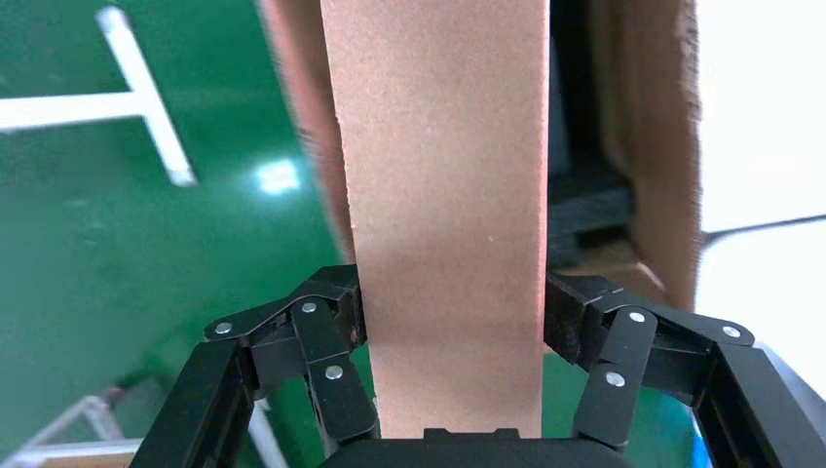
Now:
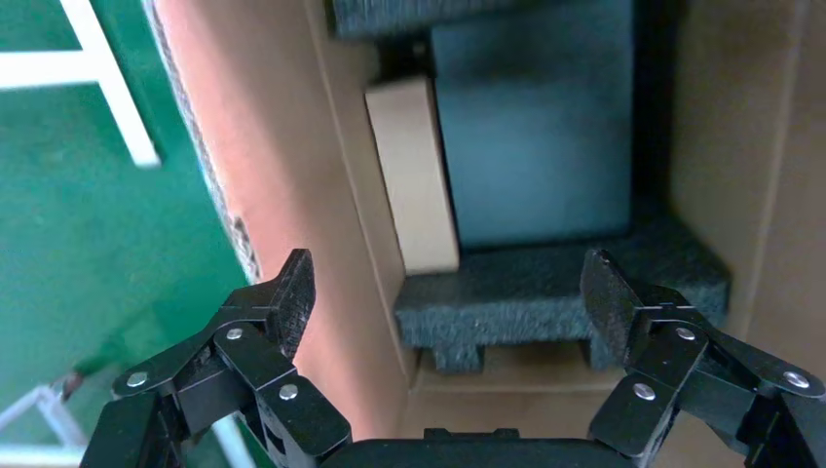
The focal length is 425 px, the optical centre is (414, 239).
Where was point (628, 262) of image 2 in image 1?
[565, 188]
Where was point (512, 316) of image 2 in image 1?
hidden
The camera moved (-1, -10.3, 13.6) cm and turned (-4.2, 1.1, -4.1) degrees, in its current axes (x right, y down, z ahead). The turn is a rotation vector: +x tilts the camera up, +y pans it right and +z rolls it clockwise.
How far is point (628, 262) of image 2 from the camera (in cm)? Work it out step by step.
In image 1: (565, 188)
Lens distortion: small
Corrected for the turn = (565, 188) rotated by (4.2, -1.1, 4.1) degrees = (562, 167)
Disparity in y = 167 - 262 = -95 px
Pixels from centre = 167 - 239 = -72 px
Depth = (focal length * move down - pixels from centre * move ahead) / disparity = (425 * (-10.3) - (-72) * 13.6) / (-95) = (-4377.5 - (-979.2)) / (-95) = -3398.3 / (-95) = 35.8 cm
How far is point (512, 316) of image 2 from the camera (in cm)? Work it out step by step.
In image 1: hidden, so can't triangulate
Estimated depth ~ 35.1 cm
